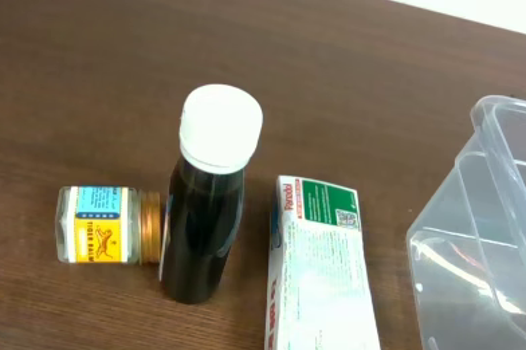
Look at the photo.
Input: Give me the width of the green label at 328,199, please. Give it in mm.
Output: Roughly 33 millimeters.
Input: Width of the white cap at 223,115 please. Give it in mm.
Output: Roughly 29 millimeters.
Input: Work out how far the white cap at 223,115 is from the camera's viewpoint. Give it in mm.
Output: Roughly 160 millimeters.
